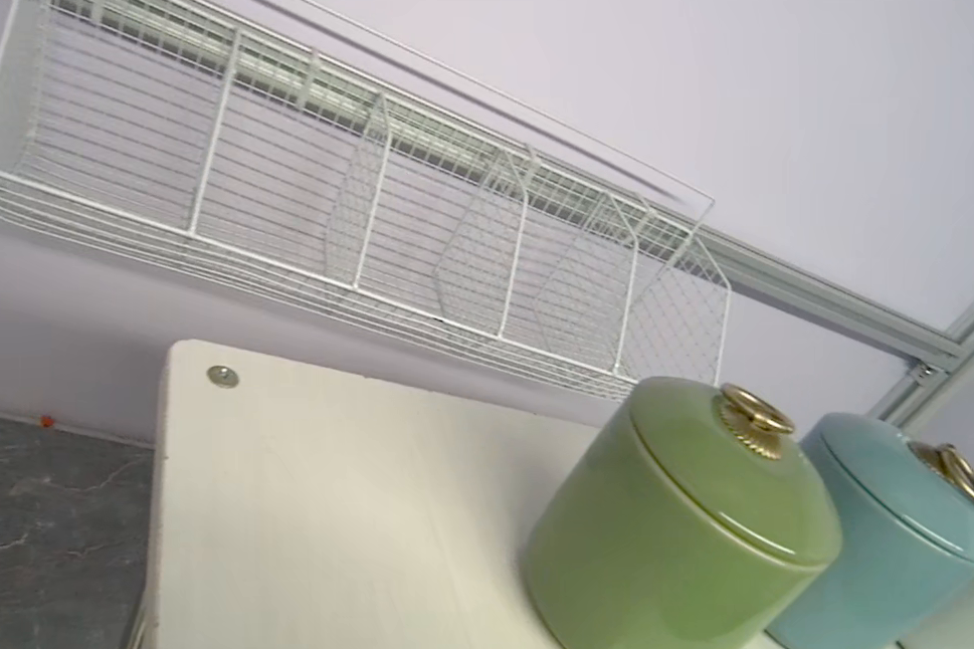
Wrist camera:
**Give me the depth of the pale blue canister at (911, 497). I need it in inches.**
9.9 in

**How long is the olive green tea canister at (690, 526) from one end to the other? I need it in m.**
0.100 m

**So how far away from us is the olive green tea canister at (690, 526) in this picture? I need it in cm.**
19.8 cm

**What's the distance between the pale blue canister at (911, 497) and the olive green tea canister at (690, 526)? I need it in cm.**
11.6 cm

